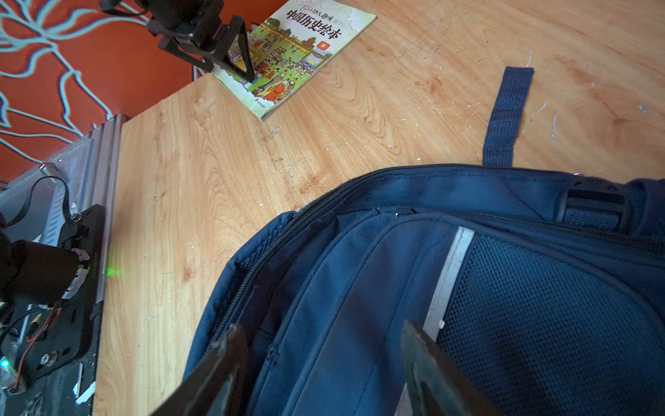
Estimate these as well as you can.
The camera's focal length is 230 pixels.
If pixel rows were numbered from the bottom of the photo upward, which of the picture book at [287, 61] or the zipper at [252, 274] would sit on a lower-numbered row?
The zipper

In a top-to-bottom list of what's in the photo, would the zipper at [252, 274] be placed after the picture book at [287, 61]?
Yes

